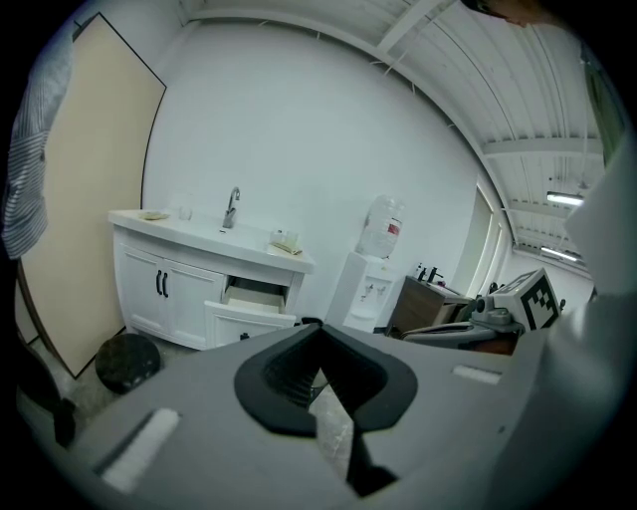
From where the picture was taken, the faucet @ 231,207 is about 33.0 in away.
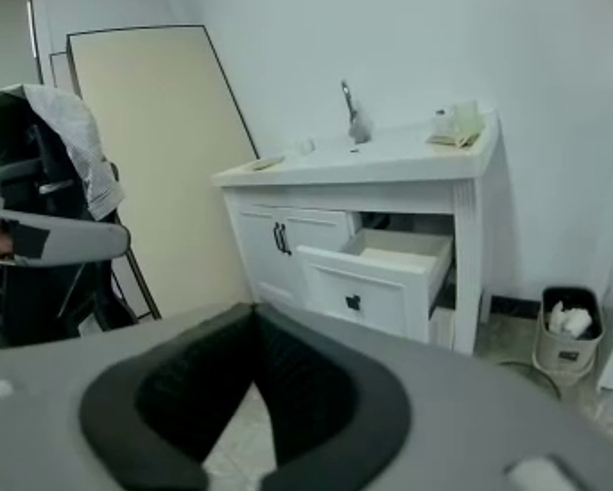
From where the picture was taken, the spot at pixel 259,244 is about 45.1 in away.
